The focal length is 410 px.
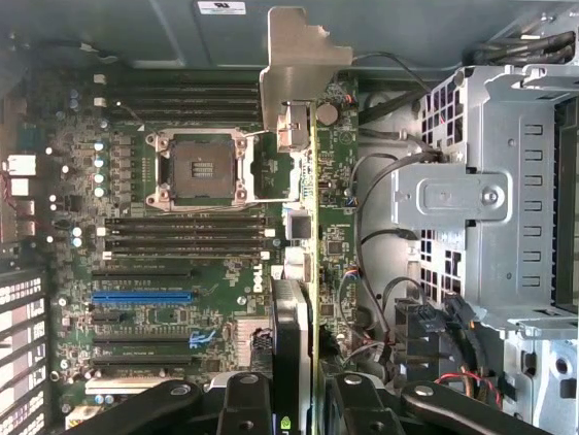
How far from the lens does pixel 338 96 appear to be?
37.9 cm

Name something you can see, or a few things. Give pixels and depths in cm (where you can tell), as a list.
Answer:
- gpu [301,274]
- drive cage [502,202]: 30.7 cm
- motherboard [151,274]: 36.4 cm
- CPU socket [199,168]: 36.9 cm

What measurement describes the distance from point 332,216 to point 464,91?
0.149 meters

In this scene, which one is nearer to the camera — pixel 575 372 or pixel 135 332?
pixel 575 372

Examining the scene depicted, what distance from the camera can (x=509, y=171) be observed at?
1.007ft

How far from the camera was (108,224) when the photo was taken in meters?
0.354

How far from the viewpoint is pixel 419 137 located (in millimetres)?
398

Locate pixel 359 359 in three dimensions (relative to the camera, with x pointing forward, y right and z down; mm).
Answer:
(379, 65, 133)

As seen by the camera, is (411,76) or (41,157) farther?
(411,76)

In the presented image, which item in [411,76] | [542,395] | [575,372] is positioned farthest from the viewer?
[411,76]

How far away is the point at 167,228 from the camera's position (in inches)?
14.42

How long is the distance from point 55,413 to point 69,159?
0.777ft

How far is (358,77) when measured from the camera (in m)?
0.384

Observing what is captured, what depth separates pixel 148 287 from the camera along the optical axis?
0.367 meters

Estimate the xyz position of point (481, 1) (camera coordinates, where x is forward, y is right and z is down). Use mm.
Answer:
(249, 115, -130)

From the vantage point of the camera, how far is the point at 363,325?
1.261 feet

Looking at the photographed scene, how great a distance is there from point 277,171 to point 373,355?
0.192 metres

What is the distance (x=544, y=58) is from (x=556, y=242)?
0.441 feet
